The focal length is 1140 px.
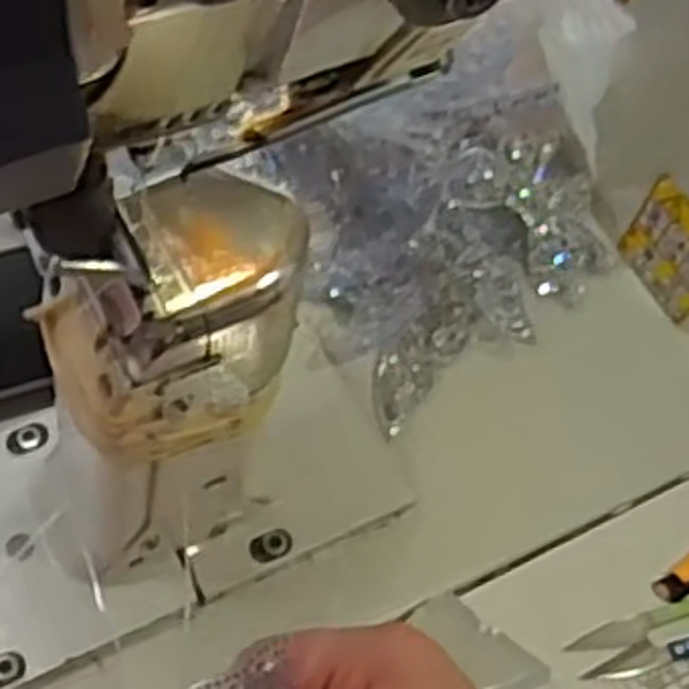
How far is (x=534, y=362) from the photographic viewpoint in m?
0.528

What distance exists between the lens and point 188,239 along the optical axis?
0.319 meters

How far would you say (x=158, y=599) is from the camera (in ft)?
1.428

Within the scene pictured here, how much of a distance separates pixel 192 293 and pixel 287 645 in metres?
0.101

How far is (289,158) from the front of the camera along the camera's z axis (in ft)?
1.744

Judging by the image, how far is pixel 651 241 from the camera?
1.766 feet

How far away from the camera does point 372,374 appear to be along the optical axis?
0.503 metres

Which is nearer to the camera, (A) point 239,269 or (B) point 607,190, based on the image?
(A) point 239,269

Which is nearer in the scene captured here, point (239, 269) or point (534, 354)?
point (239, 269)

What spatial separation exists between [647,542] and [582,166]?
17.8 centimetres

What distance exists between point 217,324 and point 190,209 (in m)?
0.035

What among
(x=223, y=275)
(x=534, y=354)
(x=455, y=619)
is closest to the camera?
(x=223, y=275)

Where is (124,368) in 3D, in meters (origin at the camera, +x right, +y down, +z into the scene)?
(-0.062, 0.007, 0.318)

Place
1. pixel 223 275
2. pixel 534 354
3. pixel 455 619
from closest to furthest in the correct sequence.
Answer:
1. pixel 223 275
2. pixel 455 619
3. pixel 534 354

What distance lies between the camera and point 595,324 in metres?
0.537

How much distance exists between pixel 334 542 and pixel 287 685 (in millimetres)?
153

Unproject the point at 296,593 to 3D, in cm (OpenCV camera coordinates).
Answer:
(-2.0, 10.0, 45.5)

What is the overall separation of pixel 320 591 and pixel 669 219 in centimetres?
22.6

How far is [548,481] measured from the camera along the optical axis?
0.514m

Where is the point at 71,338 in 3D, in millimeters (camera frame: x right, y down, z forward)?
(-82, -2, 338)

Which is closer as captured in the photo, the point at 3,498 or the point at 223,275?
the point at 223,275

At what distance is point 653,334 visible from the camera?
539mm

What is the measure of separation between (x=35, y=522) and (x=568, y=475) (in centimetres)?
23.4
